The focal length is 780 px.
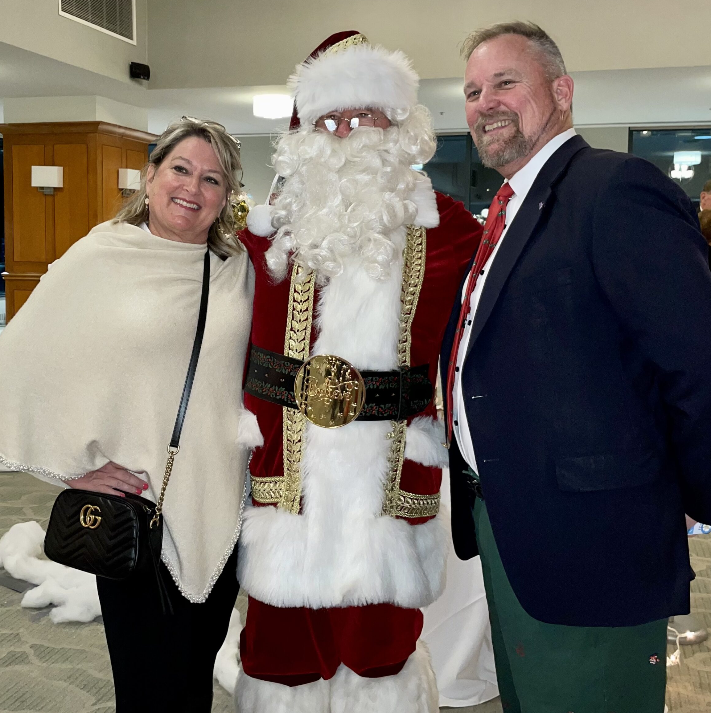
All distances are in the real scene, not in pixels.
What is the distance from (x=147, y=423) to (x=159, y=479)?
0.42ft

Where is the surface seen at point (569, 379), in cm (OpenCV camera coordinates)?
(37, 4, 137)

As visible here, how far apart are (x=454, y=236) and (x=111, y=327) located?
85cm

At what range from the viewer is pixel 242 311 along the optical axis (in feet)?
6.18

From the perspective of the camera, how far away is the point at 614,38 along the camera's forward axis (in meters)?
6.79

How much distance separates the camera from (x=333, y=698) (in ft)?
6.05

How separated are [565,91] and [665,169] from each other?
10.5m

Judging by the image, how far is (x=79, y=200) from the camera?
8.62 meters

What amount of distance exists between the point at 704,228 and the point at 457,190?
781 cm

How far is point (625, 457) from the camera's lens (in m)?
1.34

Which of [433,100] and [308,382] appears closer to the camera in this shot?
[308,382]

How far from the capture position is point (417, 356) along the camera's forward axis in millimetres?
1847

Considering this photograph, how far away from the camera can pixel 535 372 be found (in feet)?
4.59

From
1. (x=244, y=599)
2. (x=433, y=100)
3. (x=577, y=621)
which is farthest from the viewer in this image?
(x=433, y=100)

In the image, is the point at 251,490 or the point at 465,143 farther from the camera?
the point at 465,143

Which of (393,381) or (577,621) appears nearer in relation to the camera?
(577,621)

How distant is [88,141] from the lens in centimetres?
848

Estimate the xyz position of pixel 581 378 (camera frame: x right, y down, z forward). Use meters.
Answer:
(0.39, 0.04, 1.36)

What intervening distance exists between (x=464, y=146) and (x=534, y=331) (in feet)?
35.7

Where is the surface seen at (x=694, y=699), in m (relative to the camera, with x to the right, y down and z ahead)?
(1.09, 1.11, 2.55)

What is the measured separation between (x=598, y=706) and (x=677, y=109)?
30.5 ft

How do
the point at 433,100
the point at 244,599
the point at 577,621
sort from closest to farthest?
the point at 577,621
the point at 244,599
the point at 433,100

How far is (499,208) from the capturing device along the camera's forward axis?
165 cm
